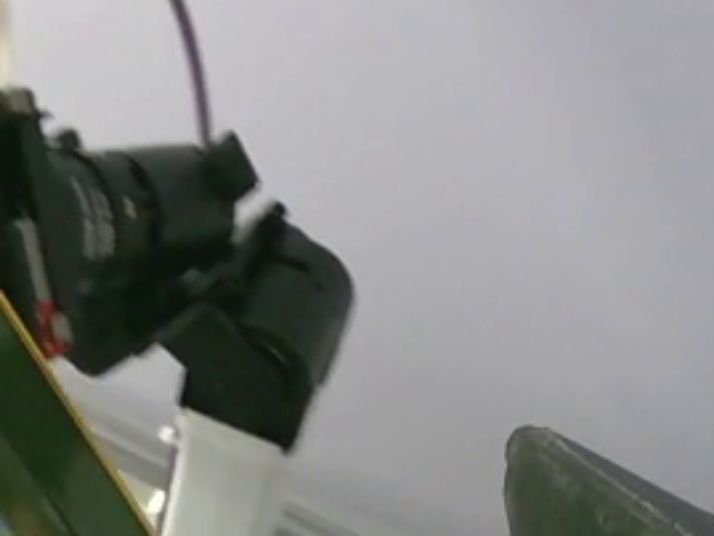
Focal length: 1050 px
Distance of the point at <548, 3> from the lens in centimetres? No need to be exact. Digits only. 67
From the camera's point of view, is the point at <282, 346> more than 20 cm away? yes
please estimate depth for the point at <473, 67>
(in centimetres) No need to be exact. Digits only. 70
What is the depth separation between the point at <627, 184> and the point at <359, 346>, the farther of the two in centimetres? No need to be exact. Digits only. 12
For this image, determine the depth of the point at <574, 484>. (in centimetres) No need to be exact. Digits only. 13
